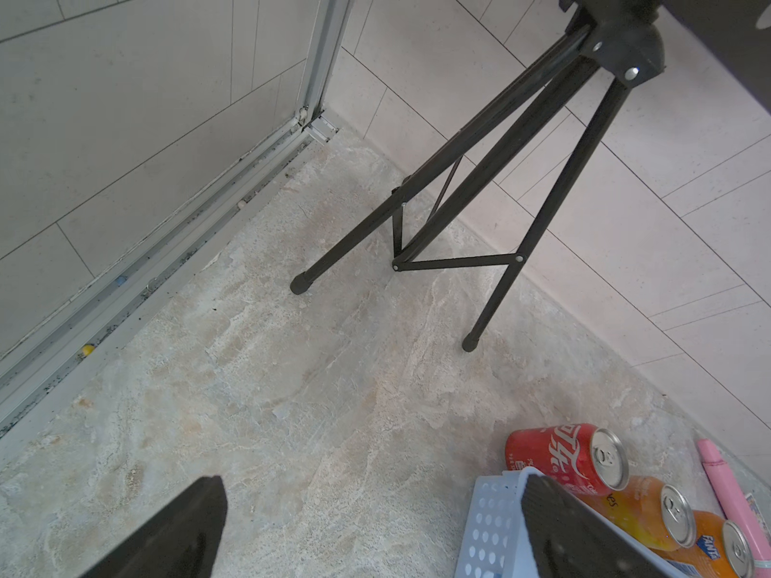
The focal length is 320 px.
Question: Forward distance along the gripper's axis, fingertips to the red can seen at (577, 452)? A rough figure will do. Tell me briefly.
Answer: Roughly 157 millimeters.

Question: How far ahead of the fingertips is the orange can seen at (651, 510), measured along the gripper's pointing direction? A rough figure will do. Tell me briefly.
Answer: Around 138 millimeters to go.

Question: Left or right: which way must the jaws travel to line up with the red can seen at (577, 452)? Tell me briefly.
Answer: From what I can see, right.

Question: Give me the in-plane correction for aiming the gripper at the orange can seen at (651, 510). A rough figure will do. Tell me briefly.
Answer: 277 millimeters right and 231 millimeters down, then it's aligned.

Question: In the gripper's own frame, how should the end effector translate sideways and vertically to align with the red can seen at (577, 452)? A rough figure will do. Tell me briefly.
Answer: Shift 197 millimeters right and 176 millimeters down.

